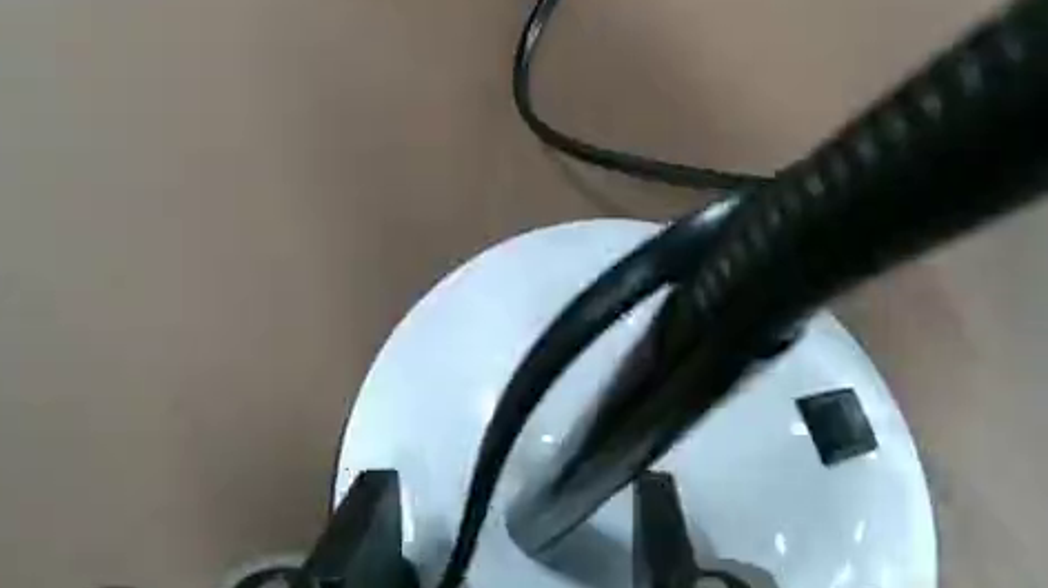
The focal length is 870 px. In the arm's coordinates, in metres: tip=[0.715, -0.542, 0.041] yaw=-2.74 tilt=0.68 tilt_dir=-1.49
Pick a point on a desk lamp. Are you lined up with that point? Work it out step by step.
Desk lamp: pixel (651, 444)
Spot straight below the gripper: (520, 513)
Error right in the image ~ 0.004 m
Error up in the image ~ -0.004 m
Image right, in the arm's axes = (cos(yaw), sin(yaw)) = (cos(-2.74), sin(-2.74)) = (-0.920, -0.391)
Image up, in the arm's axes = (-sin(yaw), cos(yaw)) = (0.391, -0.920)
Move = error right * image right + error up * image up = 0.004 * (-0.920, -0.391) + (-0.004) * (0.391, -0.920) = (-0.005, 0.002) m
Goal = tip + move = (0.715, -0.542) + (-0.005, 0.002) = (0.710, -0.540) m
Distance to move = sqrt((-0.005)**2 + 0.002**2) = 0.005 m
Lined up (within 0.02 m)? 0.005 < 0.02, so yes
